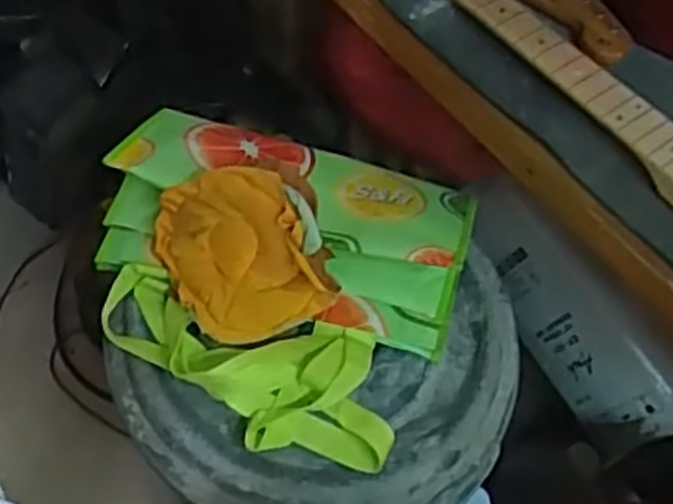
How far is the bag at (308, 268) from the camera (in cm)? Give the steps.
Endpoints: (97, 251), (446, 340)
Actual span ≈ 36.9 cm
Span in pixels = √((446 − 97)² + (340 − 251)²) = 360 px
Focal length ≈ 840 px
Distance = focal length × actual span ÷ span in pixels = 840 × 36.9 ÷ 360 = 86.1 cm
